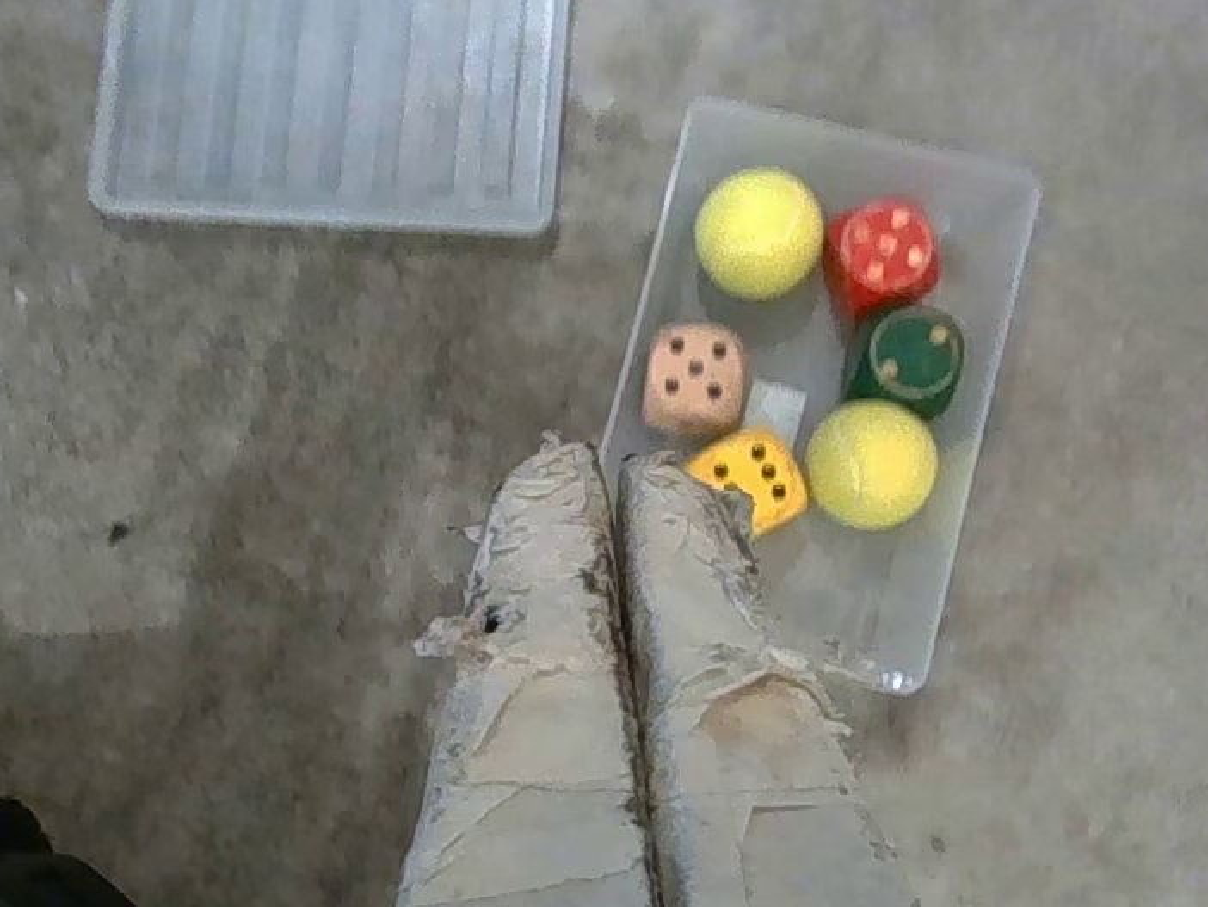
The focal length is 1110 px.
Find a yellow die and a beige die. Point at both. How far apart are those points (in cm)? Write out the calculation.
Yellow die: pixel (754, 477), depth ≈ 56.2 cm
Beige die: pixel (694, 377), depth ≈ 57.2 cm
Gap across the image ≈ 6.0 cm
Depth gap = 57.2 − 56.2 = 1.0 cm
Distance = √(gap across the image² + depth gap²) = √(6.0² + 1.0²) = 6.1 cm
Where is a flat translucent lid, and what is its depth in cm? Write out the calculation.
Position in the image: (334, 78)
Opposite edges: (103, 67), (565, 84)
Apparent span = √((565 − 103)² + (84 − 67)²) = 462 px
True span ≈ 28.1 cm
Distance = focal length × true span ÷ apparent span = 1110 × 28.1 ÷ 462 = 67.5 cm
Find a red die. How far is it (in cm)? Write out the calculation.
Position in the image: (880, 250)
Opposite edges: (828, 273), (937, 236)
Apparent span = √((937 − 828)² + (273 − 236)²) = 115 px
True span ≈ 5.8 cm
Distance = focal length × true span ÷ apparent span = 1110 × 5.8 ÷ 115 = 56.0 cm
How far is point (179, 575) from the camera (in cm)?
64.2
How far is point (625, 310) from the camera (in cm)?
63.4
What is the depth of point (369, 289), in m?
0.645
